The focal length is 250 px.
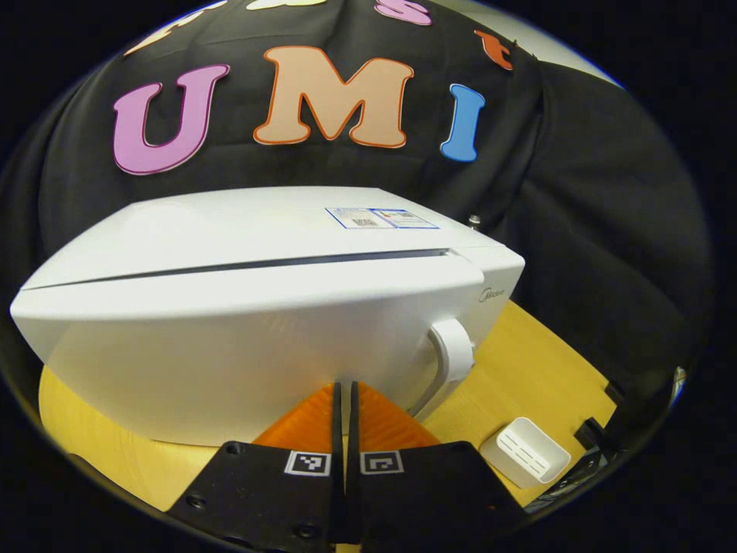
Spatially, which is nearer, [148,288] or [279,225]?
[148,288]

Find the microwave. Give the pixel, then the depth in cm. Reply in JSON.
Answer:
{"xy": [254, 308], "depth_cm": 8.8}

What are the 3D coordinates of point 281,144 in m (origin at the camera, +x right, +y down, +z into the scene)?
(-0.170, -0.311, 0.413)

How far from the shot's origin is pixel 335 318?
0.107 metres

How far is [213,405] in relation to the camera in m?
0.112

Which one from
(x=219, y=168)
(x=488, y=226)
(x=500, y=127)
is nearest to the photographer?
(x=219, y=168)

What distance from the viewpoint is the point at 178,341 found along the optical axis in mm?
80

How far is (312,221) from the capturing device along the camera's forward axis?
0.165 meters

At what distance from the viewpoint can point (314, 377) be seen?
0.412 feet

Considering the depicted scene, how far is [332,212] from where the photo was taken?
19.3 centimetres

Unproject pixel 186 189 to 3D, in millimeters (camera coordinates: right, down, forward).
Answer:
(-378, -215, 383)

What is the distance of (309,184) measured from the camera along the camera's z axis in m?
0.490

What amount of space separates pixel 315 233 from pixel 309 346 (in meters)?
0.076

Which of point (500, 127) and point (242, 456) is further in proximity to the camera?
point (500, 127)

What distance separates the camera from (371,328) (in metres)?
0.120

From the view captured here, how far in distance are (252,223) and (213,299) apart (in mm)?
89

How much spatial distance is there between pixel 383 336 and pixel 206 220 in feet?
0.513

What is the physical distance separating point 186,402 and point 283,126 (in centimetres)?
52.9
